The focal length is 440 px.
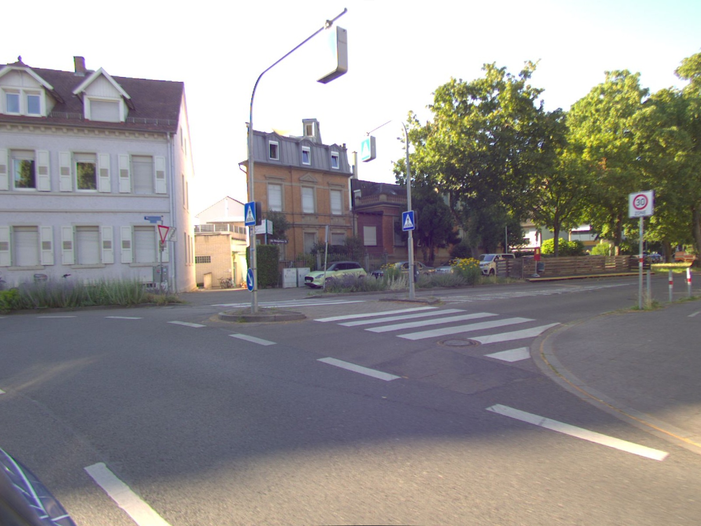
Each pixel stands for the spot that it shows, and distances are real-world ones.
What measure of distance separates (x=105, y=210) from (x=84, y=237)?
164 centimetres

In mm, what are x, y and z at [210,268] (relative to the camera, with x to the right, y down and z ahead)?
(-15046, 598, 47977)

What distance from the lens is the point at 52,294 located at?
1599 centimetres

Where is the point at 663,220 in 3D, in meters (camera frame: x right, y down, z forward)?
(27.46, -3.61, 37.06)

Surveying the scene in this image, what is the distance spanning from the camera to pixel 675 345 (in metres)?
6.61

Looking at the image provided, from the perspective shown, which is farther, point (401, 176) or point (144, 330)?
point (401, 176)

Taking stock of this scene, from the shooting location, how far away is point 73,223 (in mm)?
22411

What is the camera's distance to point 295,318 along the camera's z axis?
421 inches

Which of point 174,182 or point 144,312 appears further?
point 174,182

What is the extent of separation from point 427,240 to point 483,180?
11.8m

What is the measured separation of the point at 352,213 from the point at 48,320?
23.3 metres

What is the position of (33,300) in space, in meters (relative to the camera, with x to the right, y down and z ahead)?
(-11.11, 1.27, 15.93)

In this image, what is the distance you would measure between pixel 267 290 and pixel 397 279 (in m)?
8.41

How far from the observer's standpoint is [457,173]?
70.6 ft

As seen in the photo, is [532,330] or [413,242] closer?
[532,330]

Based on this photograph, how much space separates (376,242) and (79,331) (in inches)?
1056

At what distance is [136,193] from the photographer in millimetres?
23452

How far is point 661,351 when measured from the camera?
20.9ft

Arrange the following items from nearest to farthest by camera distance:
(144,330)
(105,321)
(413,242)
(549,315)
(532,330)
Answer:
(532,330), (144,330), (549,315), (105,321), (413,242)

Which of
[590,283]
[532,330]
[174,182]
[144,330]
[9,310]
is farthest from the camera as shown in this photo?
[174,182]

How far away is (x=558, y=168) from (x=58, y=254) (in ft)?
90.5

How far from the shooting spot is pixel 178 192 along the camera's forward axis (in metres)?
25.7

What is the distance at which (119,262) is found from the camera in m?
23.0
